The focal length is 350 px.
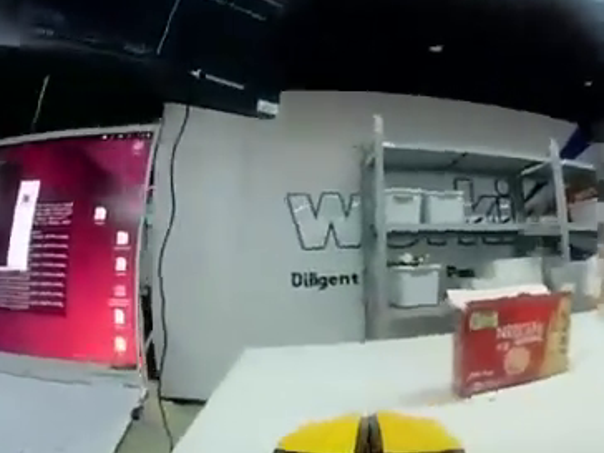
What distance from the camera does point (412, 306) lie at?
2170 millimetres

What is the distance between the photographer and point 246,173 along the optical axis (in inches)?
111.08

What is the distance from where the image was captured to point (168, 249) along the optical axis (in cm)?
249.7

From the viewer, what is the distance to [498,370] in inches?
19.49

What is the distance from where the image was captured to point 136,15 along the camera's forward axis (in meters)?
0.301

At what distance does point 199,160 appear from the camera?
8.522ft

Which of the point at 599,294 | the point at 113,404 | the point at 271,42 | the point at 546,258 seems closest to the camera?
the point at 113,404

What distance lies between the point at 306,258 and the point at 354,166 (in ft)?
2.773

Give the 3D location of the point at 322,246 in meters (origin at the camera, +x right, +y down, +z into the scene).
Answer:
(0.163, 0.157, 2.769)

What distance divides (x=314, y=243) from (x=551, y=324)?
7.531 feet

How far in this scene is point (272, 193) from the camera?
281.3 cm

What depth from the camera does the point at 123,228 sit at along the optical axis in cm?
29.8

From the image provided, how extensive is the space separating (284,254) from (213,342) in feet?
2.889

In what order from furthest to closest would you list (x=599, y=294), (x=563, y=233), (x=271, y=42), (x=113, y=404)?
(x=563, y=233), (x=599, y=294), (x=271, y=42), (x=113, y=404)

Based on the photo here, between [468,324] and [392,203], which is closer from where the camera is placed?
[468,324]

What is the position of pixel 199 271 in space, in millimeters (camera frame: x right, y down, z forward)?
(-764, 313, 2503)

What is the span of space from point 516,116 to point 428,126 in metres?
1.045

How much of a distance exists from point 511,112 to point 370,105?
1499 mm

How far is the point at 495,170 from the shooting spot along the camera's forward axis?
8.656 feet

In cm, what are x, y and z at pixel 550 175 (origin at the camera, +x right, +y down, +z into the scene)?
(215.8, -51.1, 251.3)

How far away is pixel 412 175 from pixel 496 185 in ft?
2.785

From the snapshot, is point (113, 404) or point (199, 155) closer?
point (113, 404)
